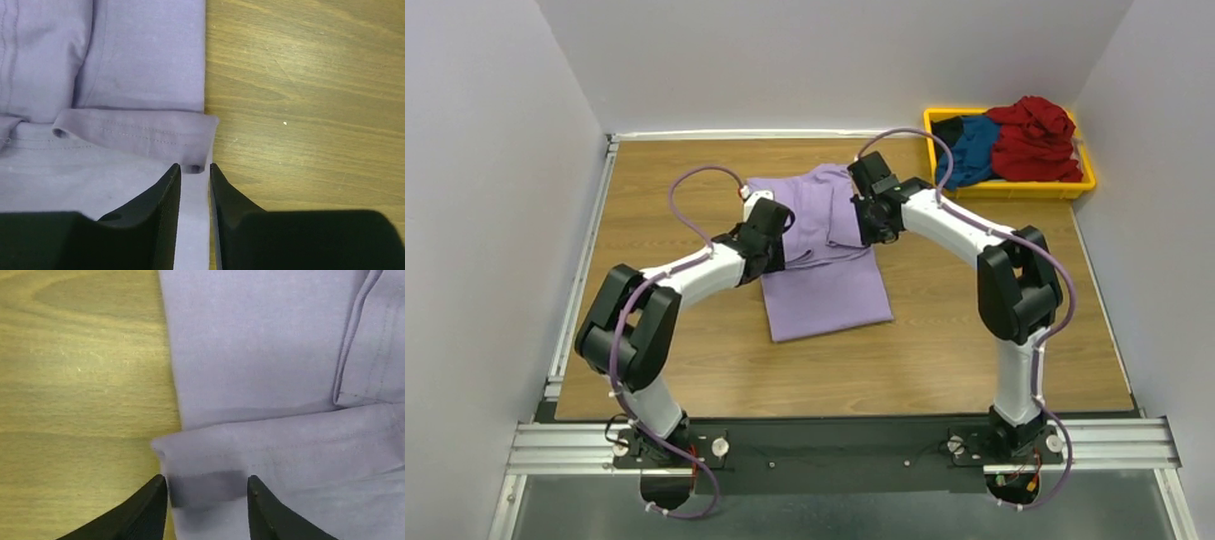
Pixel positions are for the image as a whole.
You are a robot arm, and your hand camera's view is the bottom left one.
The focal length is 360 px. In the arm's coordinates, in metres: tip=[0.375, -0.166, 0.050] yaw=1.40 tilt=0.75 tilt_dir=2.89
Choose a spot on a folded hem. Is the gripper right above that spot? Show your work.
Folded hem: at (291, 449)
Spot straight below the gripper: (204, 477)
Gap right in the picture ≈ 0.041 m
Gap up in the picture ≈ 0.012 m
Picture right, in the arm's axes = (cos(yaw), sin(yaw)) = (cos(1.40), sin(1.40)) = (0.170, 0.985)
Picture up, in the arm's axes = (-sin(yaw), cos(yaw)) = (-0.985, 0.170)
Move = gap right × picture right + gap up × picture up = 0.041 × (0.170, 0.985) + 0.012 × (-0.985, 0.170) = (-0.005, 0.042) m
Target = tip + move = (0.375, -0.166) + (-0.005, 0.042) = (0.370, -0.124) m
Distance to move = √((-0.005)² + 0.042²) = 0.042 m
Lined up (within 0.02 m)? 0.042 ≥ 0.02, so no
